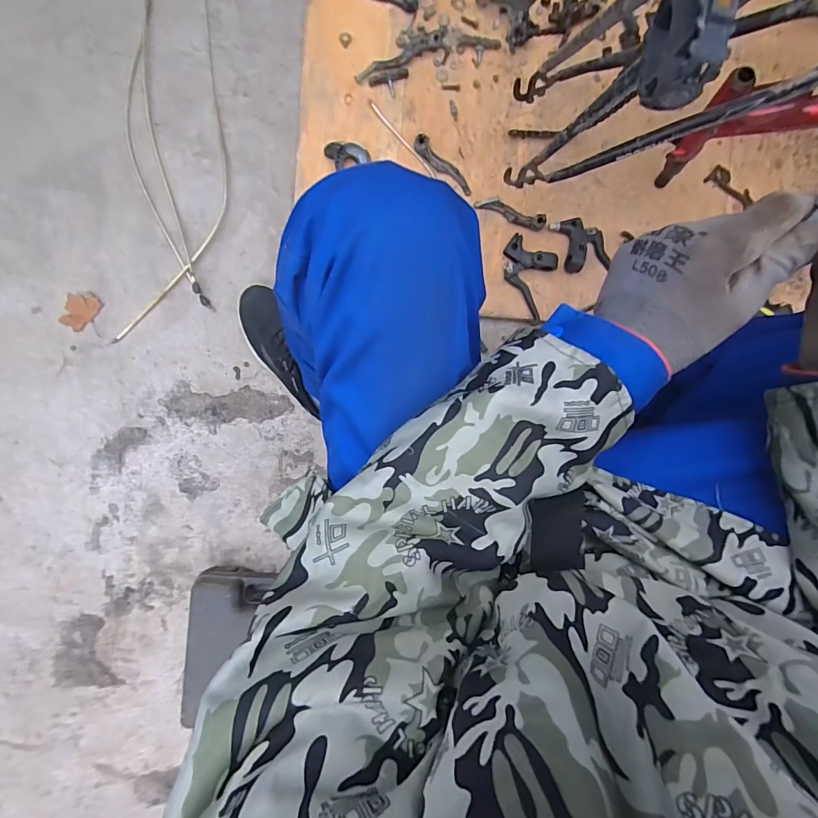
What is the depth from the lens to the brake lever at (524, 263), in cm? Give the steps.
Edges: (515, 233), (539, 321)
Actual span across the line of sight ≈ 15.3 cm
Apparent span = √((539 - 515)² + (321 - 233)²) = 91 px
Focal length ≈ 430 px
Distance = focal length × actual span / apparent span = 430 × 15.3 / 91 = 72.3 cm
